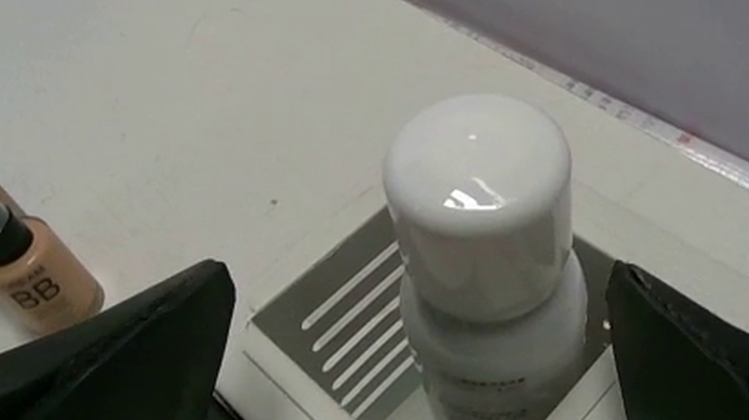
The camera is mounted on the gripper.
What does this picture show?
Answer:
A robot gripper's dark fingers are spread on either side of a capped white bottle, which is by a grey patch with white stripes on a pale surface, with a tan bottle marked BB off to the left.
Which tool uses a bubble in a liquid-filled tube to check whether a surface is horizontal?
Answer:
A spirit level
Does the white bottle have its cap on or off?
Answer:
The white bottle has its cap on.
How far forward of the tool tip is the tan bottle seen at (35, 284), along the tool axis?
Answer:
around 0.089 meters
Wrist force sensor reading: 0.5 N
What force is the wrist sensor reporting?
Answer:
The wrist sensor is reporting 0.5 N.
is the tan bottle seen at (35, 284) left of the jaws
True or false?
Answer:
true
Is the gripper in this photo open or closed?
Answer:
The gripper is open, with its two dark fingers spread apart.
